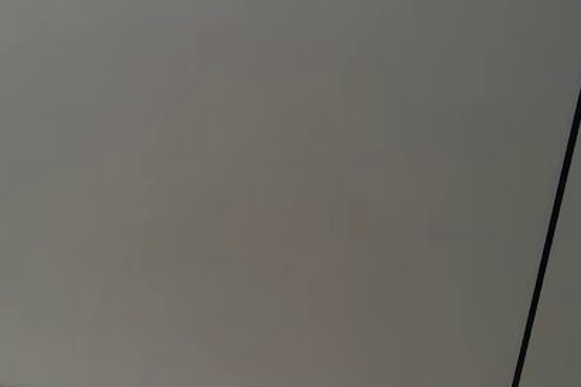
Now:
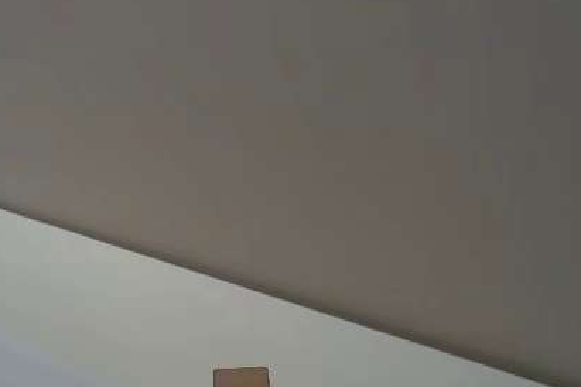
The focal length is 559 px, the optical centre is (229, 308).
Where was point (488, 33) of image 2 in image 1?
[289, 231]
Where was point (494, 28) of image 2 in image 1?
[292, 228]
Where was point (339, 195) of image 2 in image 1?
[203, 345]
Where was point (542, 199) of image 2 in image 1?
[347, 340]
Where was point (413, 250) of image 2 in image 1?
[264, 383]
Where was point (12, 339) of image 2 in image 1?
out of view
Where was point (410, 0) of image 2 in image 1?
[234, 209]
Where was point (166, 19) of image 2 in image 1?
[52, 216]
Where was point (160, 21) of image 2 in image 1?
[48, 218]
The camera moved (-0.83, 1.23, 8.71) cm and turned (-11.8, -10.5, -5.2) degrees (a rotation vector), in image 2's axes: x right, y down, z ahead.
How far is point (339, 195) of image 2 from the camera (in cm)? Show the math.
In image 1: (203, 345)
Lens distortion: small
Corrected for the turn = (203, 345) rotated by (11.8, 10.5, 5.2) degrees = (308, 231)
Parallax in y = 231 − 195 = 36 px
Pixels from centre = 231 − 308 = -77 px
Depth = (focal length × move down − pixels from centre × move ahead) ÷ parallax = (559 × 1.23 − (-77) × 8.71) ÷ 36 = (687.57 − (-670.67)) ÷ 36 = 1358.24 ÷ 36 = 37.7 cm
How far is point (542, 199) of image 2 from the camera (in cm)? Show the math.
In image 1: (347, 340)
Lens distortion: small
Corrected for the turn = (347, 340) rotated by (11.8, 10.5, 5.2) degrees = (463, 239)
Parallax in x = 463 − 542 = -79 px
Pixels from centre = 463 − 229 = 234 px
Depth = (focal length × move right − pixels from centre × move ahead) ÷ parallax = (559 × (-0.83) − 234 × 8.71) ÷ (-79) = (-463.97 − 2038.14) ÷ (-79) = -2502.11 ÷ (-79) = 31.7 cm
